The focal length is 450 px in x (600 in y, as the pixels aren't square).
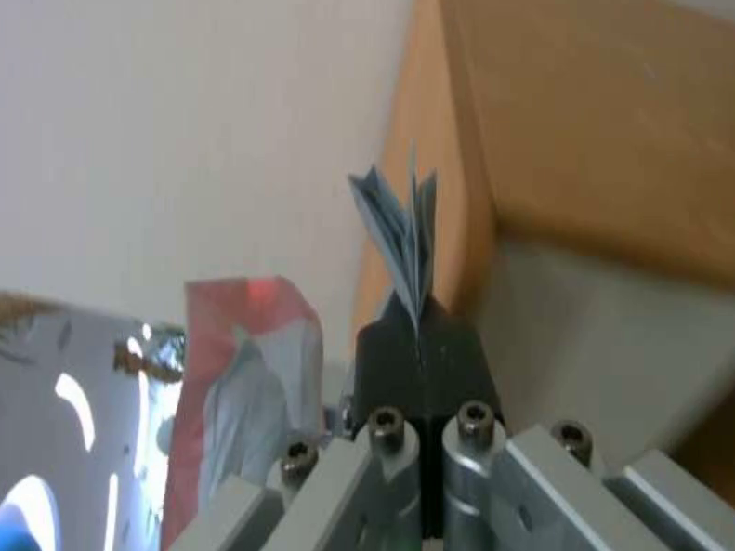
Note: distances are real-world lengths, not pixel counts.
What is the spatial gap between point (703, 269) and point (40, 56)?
0.604m

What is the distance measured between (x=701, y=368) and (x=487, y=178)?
12.7 cm

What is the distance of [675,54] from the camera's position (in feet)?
1.104

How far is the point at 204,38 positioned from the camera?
1.550ft

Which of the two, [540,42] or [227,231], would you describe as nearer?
[540,42]

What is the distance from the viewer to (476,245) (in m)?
0.173

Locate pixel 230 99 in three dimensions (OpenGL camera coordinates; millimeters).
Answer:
(-153, 148, -508)

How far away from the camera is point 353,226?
594 millimetres

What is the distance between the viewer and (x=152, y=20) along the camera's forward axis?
46.4 centimetres

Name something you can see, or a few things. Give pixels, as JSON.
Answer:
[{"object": "table", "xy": [619, 133]}, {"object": "bag", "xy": [403, 226]}]

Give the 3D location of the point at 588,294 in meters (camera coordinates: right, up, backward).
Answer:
(0.092, -0.006, -0.186)

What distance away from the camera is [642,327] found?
195 millimetres

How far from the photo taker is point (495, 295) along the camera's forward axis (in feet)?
0.599

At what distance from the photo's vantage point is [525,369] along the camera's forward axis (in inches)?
8.09

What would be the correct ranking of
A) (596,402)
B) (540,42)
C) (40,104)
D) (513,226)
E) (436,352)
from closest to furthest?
(436,352) < (513,226) < (596,402) < (540,42) < (40,104)

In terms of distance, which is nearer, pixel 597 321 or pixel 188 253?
pixel 597 321

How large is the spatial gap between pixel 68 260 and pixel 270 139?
1.141 feet

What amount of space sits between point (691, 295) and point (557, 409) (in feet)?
0.230
